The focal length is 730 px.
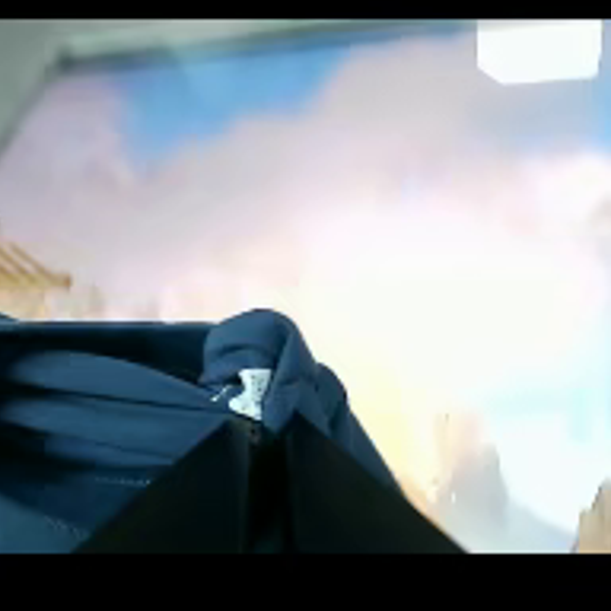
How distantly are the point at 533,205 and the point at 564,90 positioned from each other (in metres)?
0.14

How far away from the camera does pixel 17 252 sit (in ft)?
3.21

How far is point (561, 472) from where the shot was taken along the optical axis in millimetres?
585

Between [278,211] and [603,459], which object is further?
[278,211]

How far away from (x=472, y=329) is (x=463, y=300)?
0.03 metres

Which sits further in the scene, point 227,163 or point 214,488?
point 227,163

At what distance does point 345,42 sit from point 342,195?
0.780 feet

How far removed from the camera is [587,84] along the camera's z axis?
2.501 feet

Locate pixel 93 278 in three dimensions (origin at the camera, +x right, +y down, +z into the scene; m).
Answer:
(-0.264, -0.034, 0.895)

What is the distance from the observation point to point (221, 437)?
141 mm

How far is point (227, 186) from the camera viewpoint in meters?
0.89

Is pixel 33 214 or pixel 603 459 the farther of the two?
pixel 33 214

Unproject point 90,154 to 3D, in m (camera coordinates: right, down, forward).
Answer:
(-0.305, -0.215, 1.022)

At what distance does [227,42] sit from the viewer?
1.02 metres

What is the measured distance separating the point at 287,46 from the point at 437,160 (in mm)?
306

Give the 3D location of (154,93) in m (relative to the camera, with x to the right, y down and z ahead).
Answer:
(-0.214, -0.300, 1.031)

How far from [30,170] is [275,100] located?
0.40 metres

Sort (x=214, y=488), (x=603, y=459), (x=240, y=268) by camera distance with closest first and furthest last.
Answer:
(x=214, y=488) < (x=603, y=459) < (x=240, y=268)

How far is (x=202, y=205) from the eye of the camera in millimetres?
887

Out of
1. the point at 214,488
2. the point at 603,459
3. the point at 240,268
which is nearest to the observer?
the point at 214,488

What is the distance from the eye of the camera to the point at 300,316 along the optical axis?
750 mm

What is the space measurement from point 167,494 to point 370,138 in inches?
30.03

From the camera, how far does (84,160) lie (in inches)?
40.13
